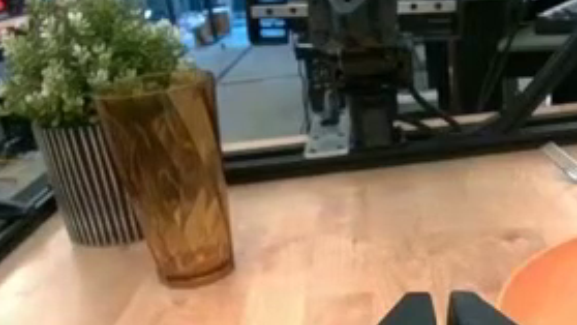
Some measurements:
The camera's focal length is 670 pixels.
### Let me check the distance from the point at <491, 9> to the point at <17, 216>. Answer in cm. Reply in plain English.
The point at <491, 9> and the point at <17, 216> sit about 71 cm from each other.

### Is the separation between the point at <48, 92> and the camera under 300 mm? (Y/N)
N

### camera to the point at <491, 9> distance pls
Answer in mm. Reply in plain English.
The estimated depth of the point at <491, 9> from the camera is 1005 mm.

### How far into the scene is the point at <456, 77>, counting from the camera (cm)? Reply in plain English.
The camera sees the point at <456, 77> at a depth of 105 cm.

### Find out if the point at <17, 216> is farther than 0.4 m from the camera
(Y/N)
Y

